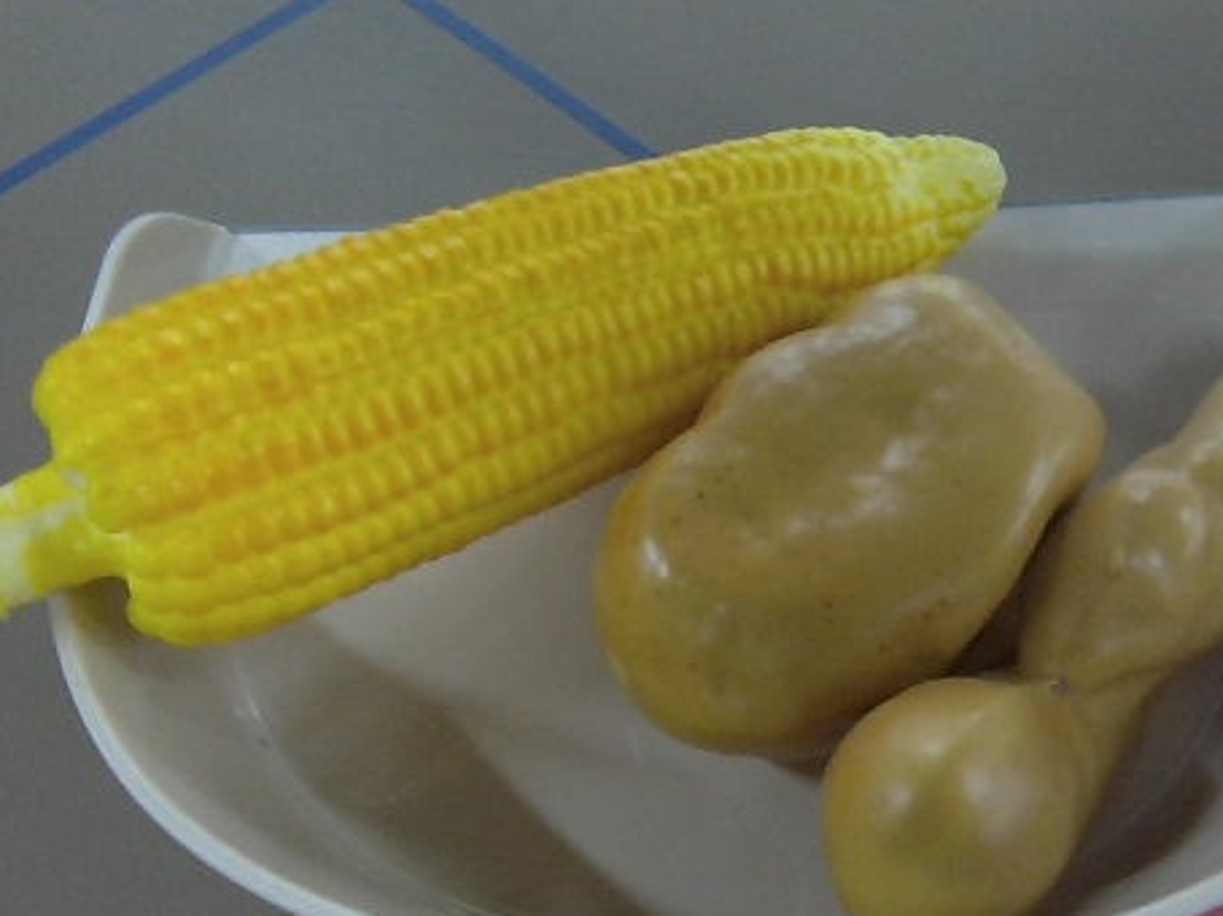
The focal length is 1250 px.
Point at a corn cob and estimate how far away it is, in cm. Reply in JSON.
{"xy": [300, 429], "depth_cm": 17.6}
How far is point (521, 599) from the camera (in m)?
0.213
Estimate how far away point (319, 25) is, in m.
0.558
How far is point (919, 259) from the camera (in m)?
0.215
